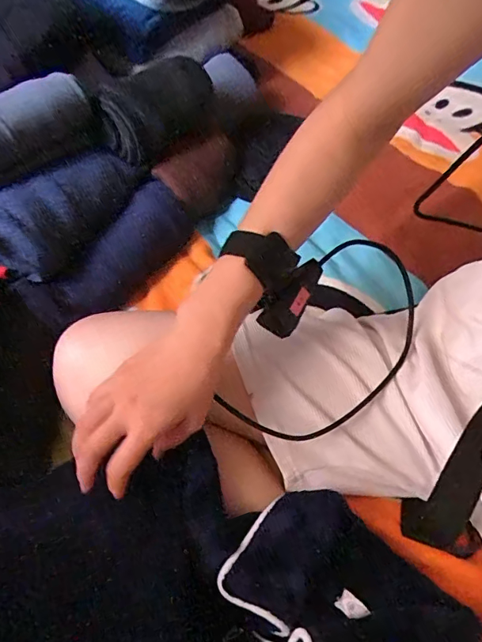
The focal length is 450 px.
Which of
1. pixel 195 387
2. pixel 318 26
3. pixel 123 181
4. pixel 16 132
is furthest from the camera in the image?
pixel 318 26

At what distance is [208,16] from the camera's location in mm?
824

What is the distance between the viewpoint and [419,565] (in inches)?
15.13

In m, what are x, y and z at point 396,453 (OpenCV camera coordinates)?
(0.151, 0.129, 0.436)

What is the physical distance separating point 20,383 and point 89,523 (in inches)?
6.23

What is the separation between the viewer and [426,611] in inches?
14.20

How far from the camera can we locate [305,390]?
0.432m

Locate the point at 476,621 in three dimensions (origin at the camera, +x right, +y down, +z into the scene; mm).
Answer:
(192, 246, 359)

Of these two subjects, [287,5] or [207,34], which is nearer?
[207,34]

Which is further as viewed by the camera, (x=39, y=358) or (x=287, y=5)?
(x=287, y=5)

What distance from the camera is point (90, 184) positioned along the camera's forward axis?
0.603 meters

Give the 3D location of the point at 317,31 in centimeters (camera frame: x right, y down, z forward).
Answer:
(17.7, -67.4, 113.2)

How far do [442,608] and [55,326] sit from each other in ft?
1.518

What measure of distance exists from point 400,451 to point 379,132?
0.283 meters

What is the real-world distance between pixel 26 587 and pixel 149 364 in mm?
249

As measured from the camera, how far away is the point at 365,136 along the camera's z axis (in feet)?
1.198

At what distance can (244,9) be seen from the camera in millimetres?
1173

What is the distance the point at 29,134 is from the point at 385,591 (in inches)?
23.94

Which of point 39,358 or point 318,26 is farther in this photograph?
point 318,26

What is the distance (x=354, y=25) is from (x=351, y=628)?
1239mm

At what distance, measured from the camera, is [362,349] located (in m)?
0.451

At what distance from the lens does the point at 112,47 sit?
0.758 m

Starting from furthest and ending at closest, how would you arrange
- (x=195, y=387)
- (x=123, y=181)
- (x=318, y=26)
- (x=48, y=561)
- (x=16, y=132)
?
1. (x=318, y=26)
2. (x=123, y=181)
3. (x=16, y=132)
4. (x=48, y=561)
5. (x=195, y=387)
